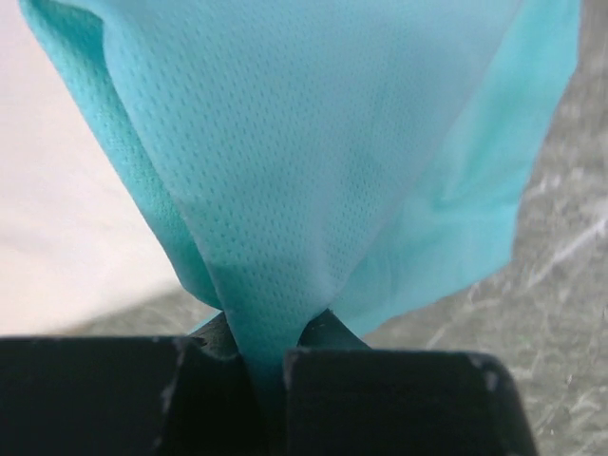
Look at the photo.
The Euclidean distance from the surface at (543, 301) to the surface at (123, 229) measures 303 millimeters.
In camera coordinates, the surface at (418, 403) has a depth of 31 millimeters.
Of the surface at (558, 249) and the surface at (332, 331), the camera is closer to the surface at (332, 331).
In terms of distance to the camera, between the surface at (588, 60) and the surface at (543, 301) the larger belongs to the surface at (543, 301).
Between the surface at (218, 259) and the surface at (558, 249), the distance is 280 millimeters.
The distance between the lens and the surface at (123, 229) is 214 millimeters.
